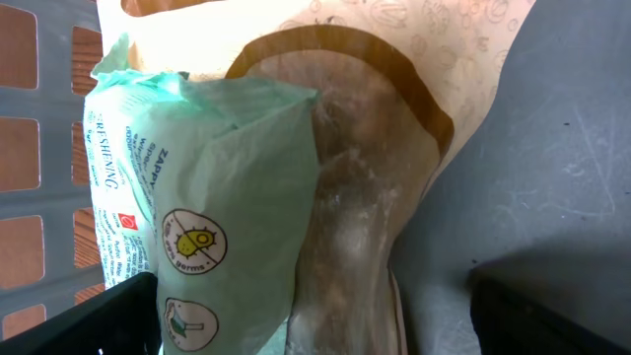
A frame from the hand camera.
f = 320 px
The green packet: left or right of the hand? Return JSON. -> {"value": "left"}
on the wrist cam picture how far up or down is the green packet from where the fingers aim
I need it in cm. Return JSON. Use signs: + is up. -> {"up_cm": 4.4}
Tell me the distance between the camera and the green packet. I need it in cm. Return JSON. -> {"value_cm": 6.7}
